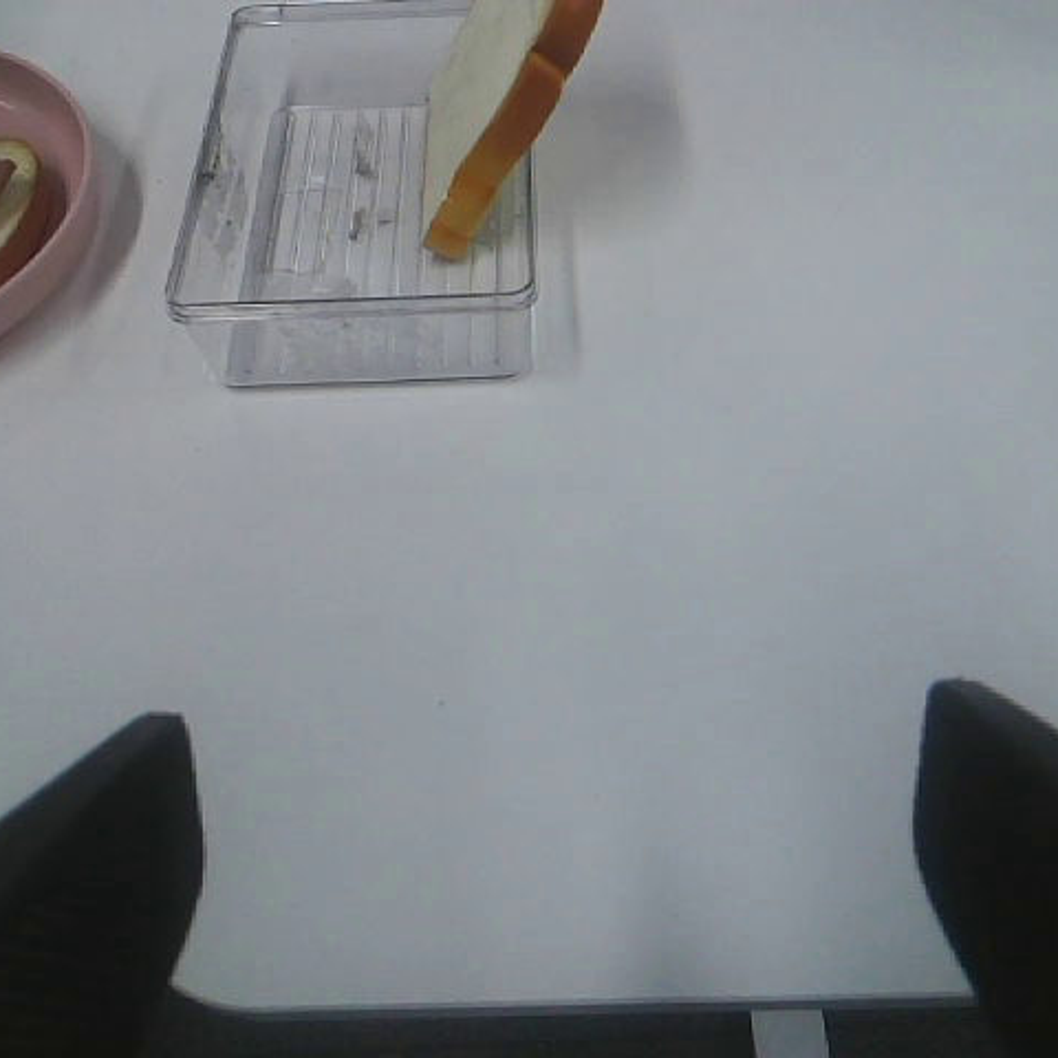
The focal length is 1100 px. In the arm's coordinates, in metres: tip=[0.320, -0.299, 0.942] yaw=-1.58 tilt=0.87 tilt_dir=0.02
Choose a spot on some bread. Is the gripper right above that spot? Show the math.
Bread: pixel (516, 54)
Going straight down, the gripper lands at: (544, 974)
Gap right in the picture: about -0.007 m
Gap up in the picture: about 0.302 m
Picture right, in the arm's axes = (cos(yaw), sin(yaw)) = (cos(-1.58), sin(-1.58)) = (-0.009, -1.000)
Picture up, in the arm's axes = (-sin(yaw), cos(yaw)) = (1.000, -0.009)
Move = gap right * picture right + gap up * picture up = -0.007 * (-0.009, -1.000) + 0.302 * (1.000, -0.009) = (0.302, 0.004) m
Target = tip + move = (0.320, -0.299) + (0.302, 0.004) = (0.622, -0.295) m
Distance to move = sqrt(0.302^2 + 0.004^2) = 0.302 m
Lined up (within 0.02 m)? 0.302 >= 0.02, so no
